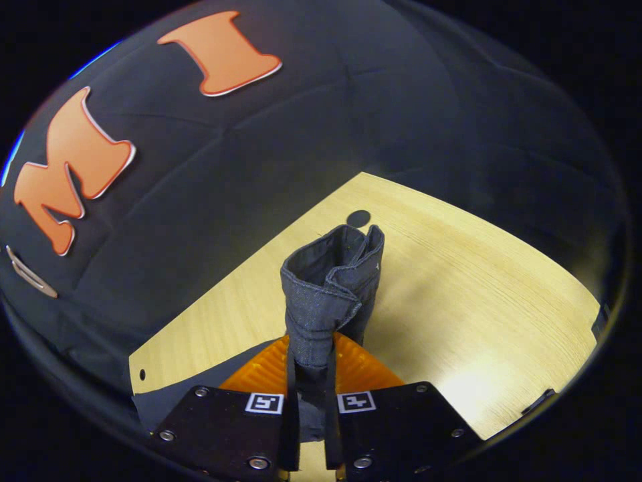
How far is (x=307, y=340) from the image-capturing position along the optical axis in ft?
0.394

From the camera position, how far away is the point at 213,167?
1.092ft

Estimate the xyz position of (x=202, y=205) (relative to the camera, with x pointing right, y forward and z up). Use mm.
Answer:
(-229, 362, 81)

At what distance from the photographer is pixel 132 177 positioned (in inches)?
9.71

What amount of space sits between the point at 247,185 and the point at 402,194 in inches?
12.93

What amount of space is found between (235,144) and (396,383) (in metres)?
0.422

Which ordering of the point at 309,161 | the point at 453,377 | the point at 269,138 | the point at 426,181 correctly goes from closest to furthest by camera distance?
1. the point at 453,377
2. the point at 269,138
3. the point at 309,161
4. the point at 426,181

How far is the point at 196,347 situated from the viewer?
1.160 ft

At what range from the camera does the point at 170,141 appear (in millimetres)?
258

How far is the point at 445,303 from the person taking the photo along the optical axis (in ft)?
0.781

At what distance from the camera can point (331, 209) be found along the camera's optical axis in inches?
19.61

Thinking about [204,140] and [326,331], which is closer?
[326,331]

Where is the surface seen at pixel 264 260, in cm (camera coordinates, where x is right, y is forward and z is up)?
(-12.8, 46.6, -5.1)

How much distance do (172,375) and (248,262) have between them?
391 mm

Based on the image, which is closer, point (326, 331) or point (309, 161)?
point (326, 331)

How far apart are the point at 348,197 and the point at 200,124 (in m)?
0.376

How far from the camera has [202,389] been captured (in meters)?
0.057
